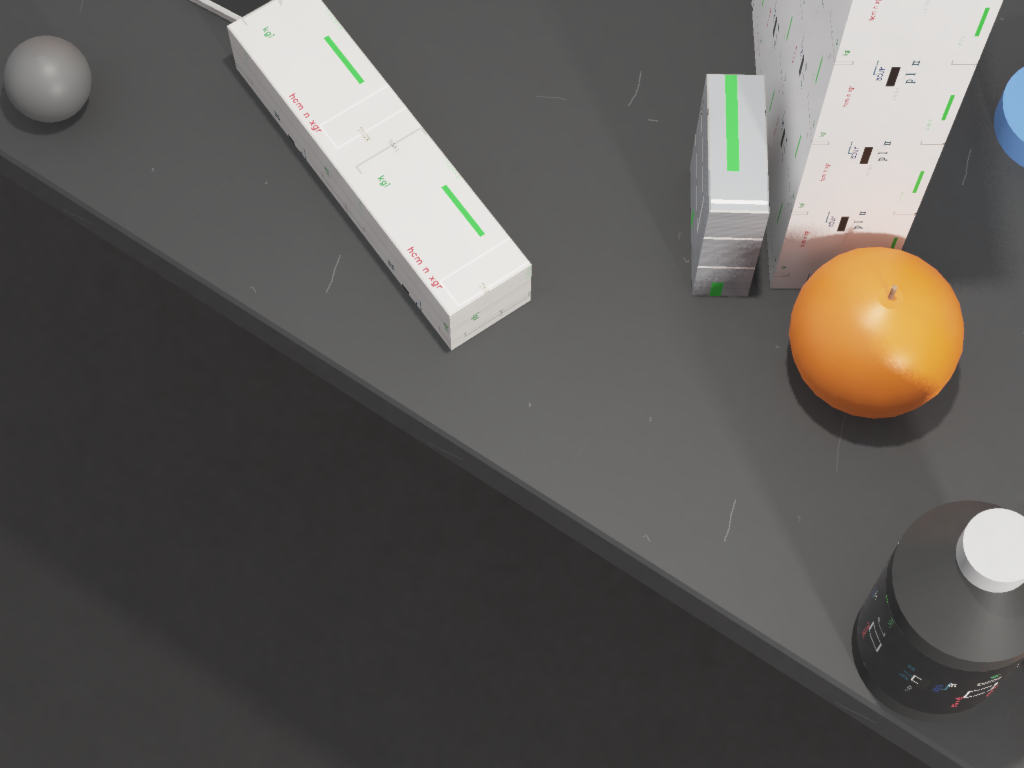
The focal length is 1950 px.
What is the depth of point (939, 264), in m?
0.960
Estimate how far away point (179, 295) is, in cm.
165.8
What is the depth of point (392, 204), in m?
0.927
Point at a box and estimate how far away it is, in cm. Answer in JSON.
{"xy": [729, 185], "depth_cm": 87.9}
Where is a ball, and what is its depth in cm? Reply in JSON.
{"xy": [47, 78], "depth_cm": 95.4}
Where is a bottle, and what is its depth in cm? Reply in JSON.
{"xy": [945, 613], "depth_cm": 77.2}
